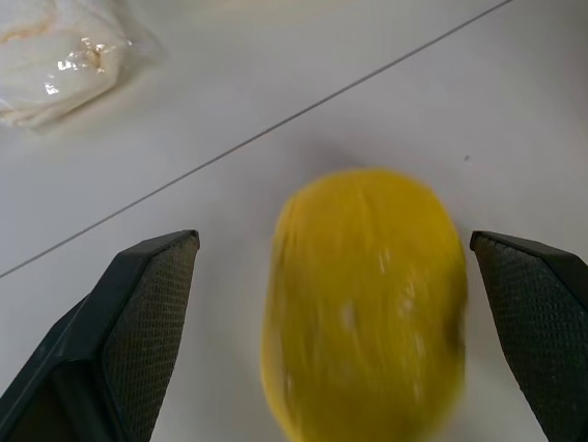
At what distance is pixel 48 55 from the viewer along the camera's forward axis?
0.176 m

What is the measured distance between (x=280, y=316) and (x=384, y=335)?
0.86 inches

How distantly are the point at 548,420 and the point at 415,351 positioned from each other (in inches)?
0.97

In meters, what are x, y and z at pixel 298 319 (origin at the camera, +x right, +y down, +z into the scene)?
(0.001, 0.020, 0.084)

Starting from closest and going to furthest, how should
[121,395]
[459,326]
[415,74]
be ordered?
1. [121,395]
2. [459,326]
3. [415,74]

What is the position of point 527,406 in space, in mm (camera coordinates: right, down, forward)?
(49, 39, 85)

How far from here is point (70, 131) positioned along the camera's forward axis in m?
0.190

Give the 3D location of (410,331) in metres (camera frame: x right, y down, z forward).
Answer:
(0.023, 0.022, 0.081)

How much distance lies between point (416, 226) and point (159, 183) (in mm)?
111

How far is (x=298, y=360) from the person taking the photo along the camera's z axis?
3.24 inches

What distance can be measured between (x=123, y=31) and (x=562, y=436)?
21.3 cm

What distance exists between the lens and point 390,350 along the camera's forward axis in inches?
3.10

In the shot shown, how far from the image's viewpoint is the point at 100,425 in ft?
0.200

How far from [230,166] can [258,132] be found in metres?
0.019

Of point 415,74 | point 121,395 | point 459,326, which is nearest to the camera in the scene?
point 121,395

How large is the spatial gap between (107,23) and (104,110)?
39 mm

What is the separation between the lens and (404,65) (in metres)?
0.172

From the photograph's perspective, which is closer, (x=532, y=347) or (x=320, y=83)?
(x=532, y=347)

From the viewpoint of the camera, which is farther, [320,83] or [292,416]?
[320,83]

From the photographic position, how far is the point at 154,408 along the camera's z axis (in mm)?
74

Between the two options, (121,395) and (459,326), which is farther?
(459,326)

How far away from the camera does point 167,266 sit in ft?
0.276

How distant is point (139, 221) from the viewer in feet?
0.518
